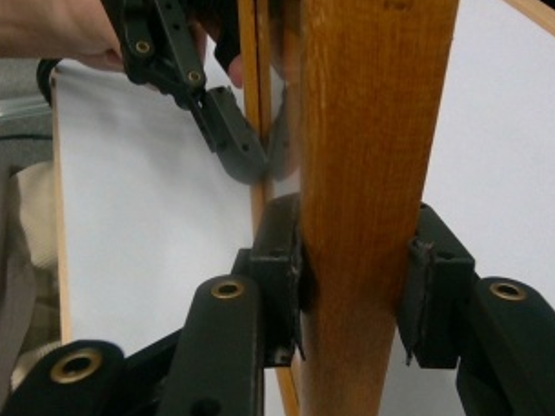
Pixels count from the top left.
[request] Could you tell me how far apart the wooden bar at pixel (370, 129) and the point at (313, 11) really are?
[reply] 2.0cm
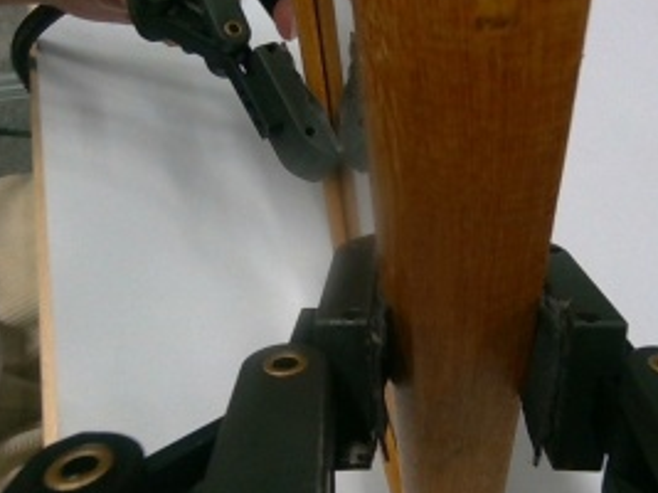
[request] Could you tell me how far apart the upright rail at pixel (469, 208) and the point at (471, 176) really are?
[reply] 0.4cm
